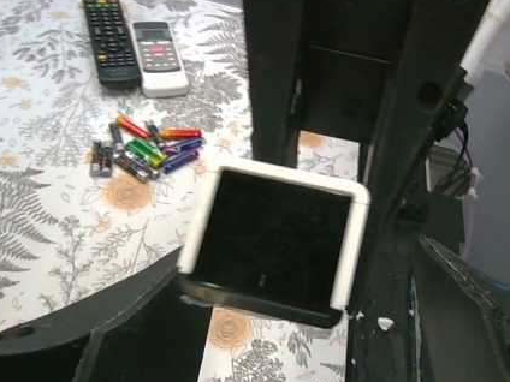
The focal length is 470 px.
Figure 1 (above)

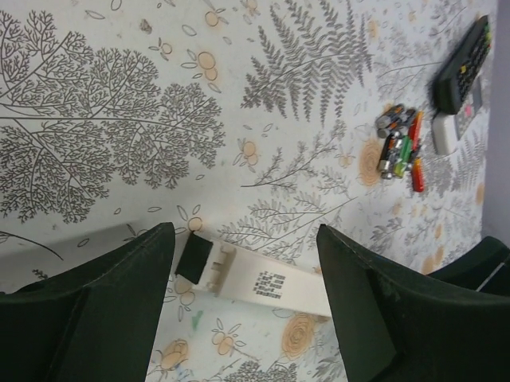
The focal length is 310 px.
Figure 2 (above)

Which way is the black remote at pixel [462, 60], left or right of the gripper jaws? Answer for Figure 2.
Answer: Right
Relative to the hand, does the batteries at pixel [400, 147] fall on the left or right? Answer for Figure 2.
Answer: Right
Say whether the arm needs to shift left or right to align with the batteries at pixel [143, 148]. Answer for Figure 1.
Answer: Left
